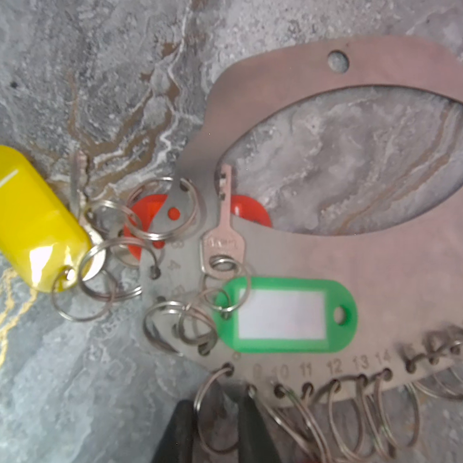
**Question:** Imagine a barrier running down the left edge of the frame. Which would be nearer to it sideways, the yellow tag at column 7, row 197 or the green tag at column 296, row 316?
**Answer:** the yellow tag

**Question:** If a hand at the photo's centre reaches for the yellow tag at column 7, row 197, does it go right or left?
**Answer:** left

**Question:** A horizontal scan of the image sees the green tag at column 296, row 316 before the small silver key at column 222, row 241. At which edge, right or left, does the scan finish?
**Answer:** left

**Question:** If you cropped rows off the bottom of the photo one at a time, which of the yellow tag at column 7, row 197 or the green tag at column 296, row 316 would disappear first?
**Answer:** the green tag

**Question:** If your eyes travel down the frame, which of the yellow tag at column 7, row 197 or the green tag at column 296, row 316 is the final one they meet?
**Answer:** the green tag

